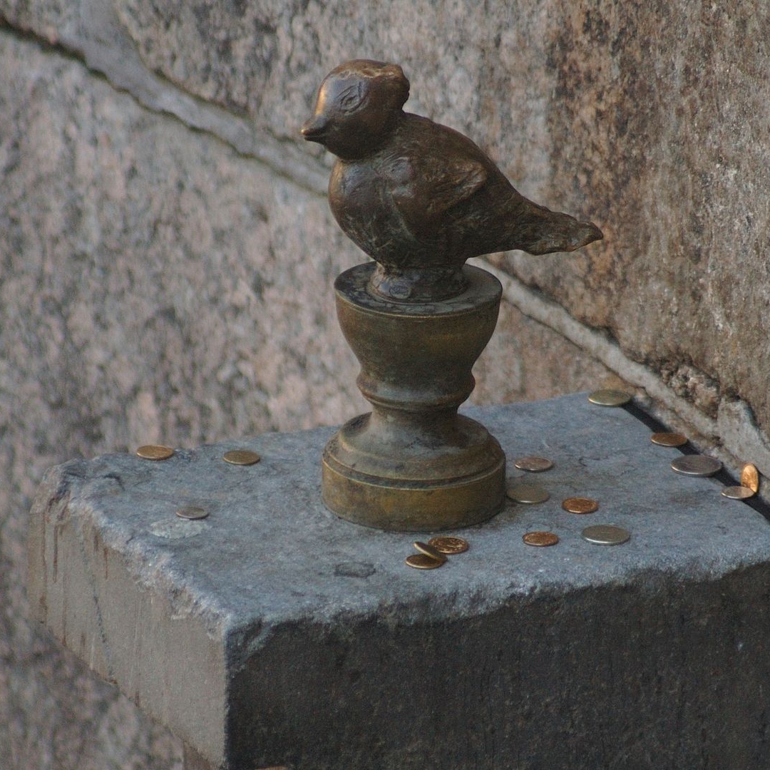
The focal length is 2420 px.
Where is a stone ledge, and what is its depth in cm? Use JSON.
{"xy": [435, 637], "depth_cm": 108.1}
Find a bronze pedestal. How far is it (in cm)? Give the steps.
Location: (416, 410)
Edges: (413, 530), (416, 303)
Size in the image = √((416 − 413)² + (530 − 303)²) = 227 px
True size ≈ 10.7 cm
Distance = focal length × true size ÷ size in the image = 2420 × 10.7 ÷ 227 = 114.1 cm
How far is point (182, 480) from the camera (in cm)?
118.7
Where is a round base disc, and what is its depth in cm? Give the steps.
Location: (412, 499)
Edges: (324, 496), (503, 502)
Size in the image = √((503 − 324)² + (502 − 496)²) = 179 px
True size ≈ 8.5 cm
Distance = focal length × true size ÷ size in the image = 2420 × 8.5 ÷ 179 = 114.9 cm
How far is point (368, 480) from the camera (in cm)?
113.8
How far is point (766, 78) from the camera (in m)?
1.135
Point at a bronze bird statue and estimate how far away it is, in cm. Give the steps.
Location: (420, 188)
Edges: (316, 103), (557, 251)
Size in the image = √((557 − 316)² + (251 − 103)²) = 283 px
True size ≈ 12.7 cm
Distance = focal length × true size ÷ size in the image = 2420 × 12.7 ÷ 283 = 108.6 cm
